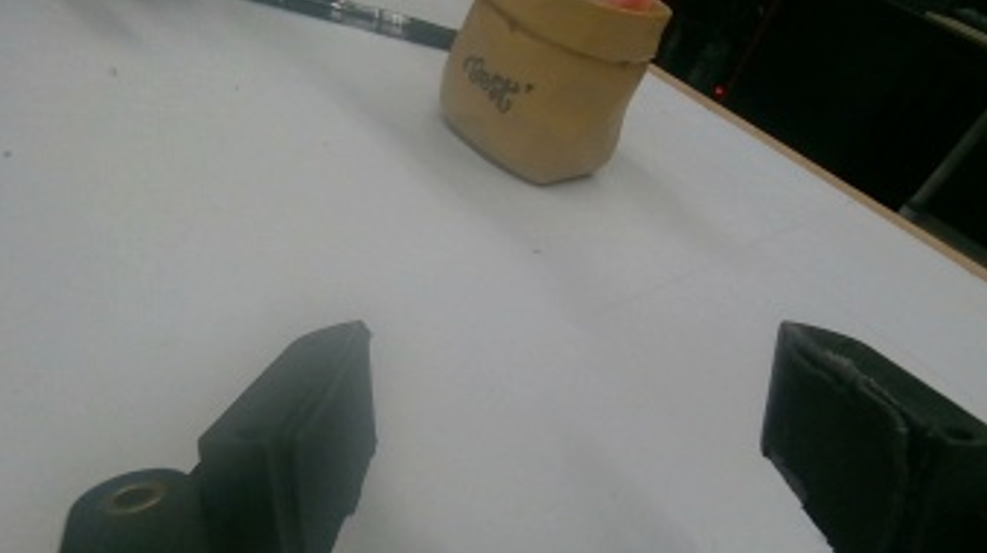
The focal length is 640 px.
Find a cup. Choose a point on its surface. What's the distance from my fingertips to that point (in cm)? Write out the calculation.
Where the fingertips would meet: at (570, 382), depth ≈ 11.2 cm
Cup: at (551, 88), depth ≈ 24.9 cm
Ahead = object depth − fingertip depth = 24.9 − 11.2 = 13.7 cm
Right of the fingertips ≈ 0.4 cm
Down from the fingertips ≈ -10.8 cm
Total distance = √(ahead² + right² + down²) = √(13.7² + 0.4² + (-10.8)²) = 17.4 cm
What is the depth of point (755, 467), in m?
0.187
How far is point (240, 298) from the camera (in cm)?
17.3
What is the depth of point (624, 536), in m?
0.154
